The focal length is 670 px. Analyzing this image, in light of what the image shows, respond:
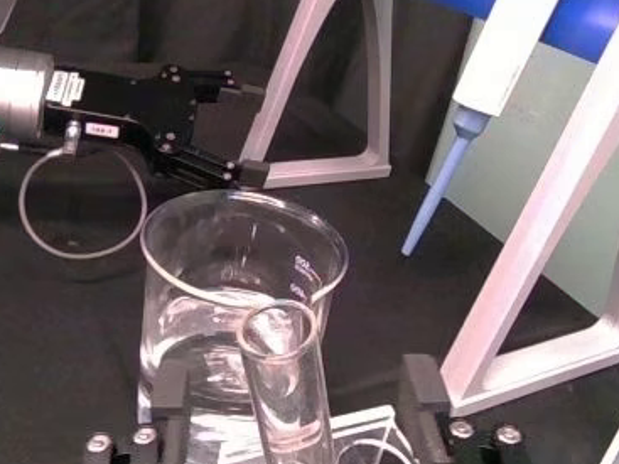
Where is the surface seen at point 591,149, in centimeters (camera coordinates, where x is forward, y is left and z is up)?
(33.6, -13.7, 4.1)

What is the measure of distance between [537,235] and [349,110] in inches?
28.22

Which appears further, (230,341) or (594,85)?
(594,85)

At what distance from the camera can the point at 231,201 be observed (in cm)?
34.0

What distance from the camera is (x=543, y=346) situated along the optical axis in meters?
0.459

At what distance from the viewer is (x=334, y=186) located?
644mm

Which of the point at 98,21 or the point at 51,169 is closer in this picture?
the point at 51,169

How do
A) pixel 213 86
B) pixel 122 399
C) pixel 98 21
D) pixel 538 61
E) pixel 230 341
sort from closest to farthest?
pixel 230 341 → pixel 122 399 → pixel 213 86 → pixel 98 21 → pixel 538 61

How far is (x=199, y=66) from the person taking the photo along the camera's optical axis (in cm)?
91.4

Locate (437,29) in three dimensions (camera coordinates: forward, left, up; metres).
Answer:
(0.963, -0.186, 0.295)

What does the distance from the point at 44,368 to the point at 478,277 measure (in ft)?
1.116

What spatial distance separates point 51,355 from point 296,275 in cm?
15.8

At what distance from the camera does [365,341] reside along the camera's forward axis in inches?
18.35

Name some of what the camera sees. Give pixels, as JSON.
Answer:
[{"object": "test tube", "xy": [289, 415]}]

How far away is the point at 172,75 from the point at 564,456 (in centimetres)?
33.7

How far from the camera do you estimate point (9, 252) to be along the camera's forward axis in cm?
45.8

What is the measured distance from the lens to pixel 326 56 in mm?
981

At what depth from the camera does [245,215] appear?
343 millimetres
